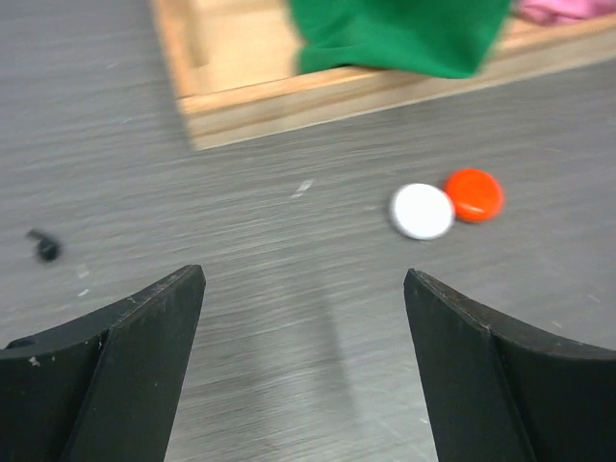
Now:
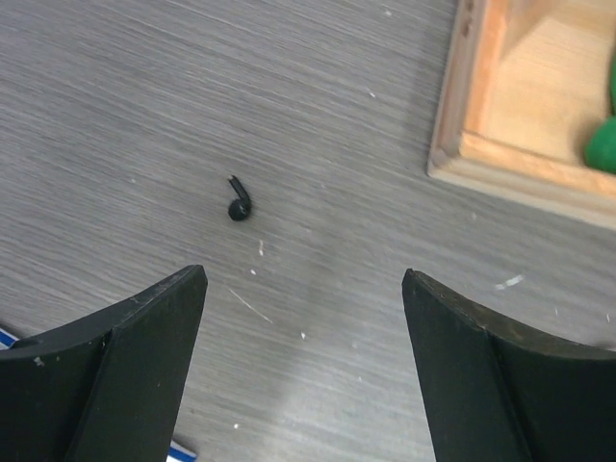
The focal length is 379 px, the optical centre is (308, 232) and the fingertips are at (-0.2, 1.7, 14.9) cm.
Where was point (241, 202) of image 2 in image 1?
[43, 245]
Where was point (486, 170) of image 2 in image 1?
[218, 116]
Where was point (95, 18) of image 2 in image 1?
out of view
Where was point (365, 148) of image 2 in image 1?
[136, 158]
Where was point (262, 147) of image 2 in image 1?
[48, 200]
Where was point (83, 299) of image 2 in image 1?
out of view
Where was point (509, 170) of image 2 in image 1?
[230, 106]
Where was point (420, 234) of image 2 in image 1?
[213, 192]
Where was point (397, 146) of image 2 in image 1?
[161, 145]
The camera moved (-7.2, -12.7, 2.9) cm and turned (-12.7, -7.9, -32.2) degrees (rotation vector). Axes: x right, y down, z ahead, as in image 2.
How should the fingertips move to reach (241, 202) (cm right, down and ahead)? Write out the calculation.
Same point in image 1: (43, 245)
Lens distortion: small
Corrected for the turn = (43, 245) rotated by (12.7, 7.9, 32.2) degrees = (155, 39)
Disparity in y = 39 - 202 = -163 px
Pixels from centre = 39 - 232 = -193 px
Depth = (focal length * move down - pixels from centre * move ahead) / disparity = (379 * (-12.7) - (-193) * 2.9) / (-163) = (-4813.3 - (-559.7)) / (-163) = -4253.6 / (-163) = 26.1 cm
Right of the camera = (x - centre x) * depth / focal length = (241 - 308) * 26.1 / 379 = -4.6 cm
Down from the camera = (y - centre y) * depth / focal length = (202 - 232) * 26.1 / 379 = -2.1 cm
Offset = (right, down, depth) - fingertips = (-4.6, -2.1, 26.1) - (-0.2, 1.7, 14.9) = (-4.4, -3.8, 11.2) cm
Between the fingers? no
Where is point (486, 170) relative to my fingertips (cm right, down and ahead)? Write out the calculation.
Same point in image 1: (218, 116)
Lens distortion: small
Corrected for the turn = (218, 116) rotated by (12.7, 7.9, 32.2) degrees = (369, 2)
Disparity in y = 2 - 170 = -168 px
Pixels from centre = 2 - 232 = -230 px
Depth = (focal length * move down - pixels from centre * move ahead) / disparity = (379 * (-12.7) - (-230) * 2.9) / (-168) = (-4813.3 - (-667)) / (-168) = -4146.3 / (-168) = 24.7 cm
Right of the camera = (x - centre x) * depth / focal length = (486 - 308) * 24.7 / 379 = 11.6 cm
Down from the camera = (y - centre y) * depth / focal length = (170 - 232) * 24.7 / 379 = -4.0 cm
Offset = (right, down, depth) - fingertips = (11.6, -4.0, 24.7) - (-0.2, 1.7, 14.9) = (11.8, -5.7, 9.8) cm
Between the fingers? no
